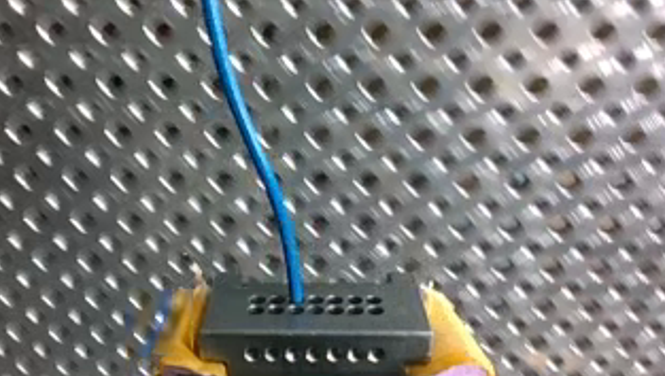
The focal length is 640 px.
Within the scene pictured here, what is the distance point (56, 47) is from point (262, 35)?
0.078m

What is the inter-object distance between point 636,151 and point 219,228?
17.0 cm

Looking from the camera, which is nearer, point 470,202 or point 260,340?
point 260,340

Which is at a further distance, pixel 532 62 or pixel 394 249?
pixel 394 249

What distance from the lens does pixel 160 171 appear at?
10.24 inches

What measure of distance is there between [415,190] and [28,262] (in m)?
0.172

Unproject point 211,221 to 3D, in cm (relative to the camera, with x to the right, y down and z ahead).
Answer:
(-5.2, 1.4, 27.0)

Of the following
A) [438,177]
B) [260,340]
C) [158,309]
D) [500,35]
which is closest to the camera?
[260,340]

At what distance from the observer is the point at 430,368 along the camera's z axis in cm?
11.4

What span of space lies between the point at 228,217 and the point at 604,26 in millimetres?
161

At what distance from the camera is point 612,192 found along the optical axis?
26.2 centimetres

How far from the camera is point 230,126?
0.252 m

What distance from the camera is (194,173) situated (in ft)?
0.854

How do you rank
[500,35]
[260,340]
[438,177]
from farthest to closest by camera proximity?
[438,177] > [500,35] > [260,340]

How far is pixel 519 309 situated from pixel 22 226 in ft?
0.723

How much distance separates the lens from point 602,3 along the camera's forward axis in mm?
233

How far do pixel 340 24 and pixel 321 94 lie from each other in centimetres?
2.7

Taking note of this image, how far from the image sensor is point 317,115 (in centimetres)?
25.1

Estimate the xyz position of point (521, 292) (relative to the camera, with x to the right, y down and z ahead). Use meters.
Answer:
(0.083, 0.046, 0.282)

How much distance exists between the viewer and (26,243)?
0.908 feet

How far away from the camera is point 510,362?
0.982ft

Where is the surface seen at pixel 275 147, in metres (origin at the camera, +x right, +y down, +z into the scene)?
(-0.023, -0.016, 0.256)

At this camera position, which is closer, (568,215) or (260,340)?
(260,340)
